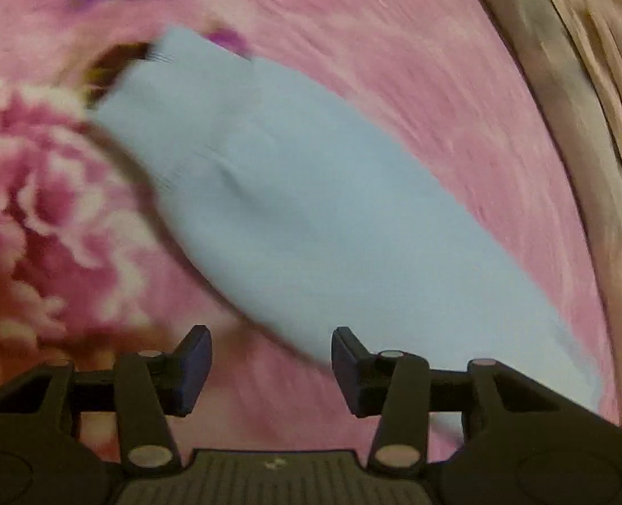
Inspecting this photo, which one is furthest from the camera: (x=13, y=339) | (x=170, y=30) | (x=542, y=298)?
(x=542, y=298)

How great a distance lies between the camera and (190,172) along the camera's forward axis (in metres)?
0.177

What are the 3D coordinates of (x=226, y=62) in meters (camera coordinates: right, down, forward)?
(-0.042, -0.097, 0.200)

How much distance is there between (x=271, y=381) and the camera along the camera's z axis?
0.195m

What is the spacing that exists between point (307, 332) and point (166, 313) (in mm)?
70

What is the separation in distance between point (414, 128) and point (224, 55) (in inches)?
6.25

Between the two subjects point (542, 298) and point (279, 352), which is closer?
point (279, 352)

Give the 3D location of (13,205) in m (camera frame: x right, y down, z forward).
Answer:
(-0.116, -0.018, 0.137)

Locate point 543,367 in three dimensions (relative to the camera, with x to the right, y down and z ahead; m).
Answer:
(0.235, 0.115, 0.373)

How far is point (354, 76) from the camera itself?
10.77 inches

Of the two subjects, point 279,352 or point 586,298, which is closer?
point 279,352

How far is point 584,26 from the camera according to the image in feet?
1.357

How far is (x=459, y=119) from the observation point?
1.146 feet

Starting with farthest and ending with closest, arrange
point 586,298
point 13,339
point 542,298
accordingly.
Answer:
point 586,298 > point 542,298 > point 13,339

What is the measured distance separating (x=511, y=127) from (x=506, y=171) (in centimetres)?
7.0

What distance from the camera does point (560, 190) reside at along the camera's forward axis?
0.469 m

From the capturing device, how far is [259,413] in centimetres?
18.9

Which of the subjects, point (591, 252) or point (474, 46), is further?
point (591, 252)

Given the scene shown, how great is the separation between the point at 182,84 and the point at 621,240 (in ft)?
1.872

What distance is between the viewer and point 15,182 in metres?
0.139

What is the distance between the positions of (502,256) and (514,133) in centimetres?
16.0

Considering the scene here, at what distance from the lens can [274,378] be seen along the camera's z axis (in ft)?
0.643

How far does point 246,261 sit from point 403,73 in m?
0.212
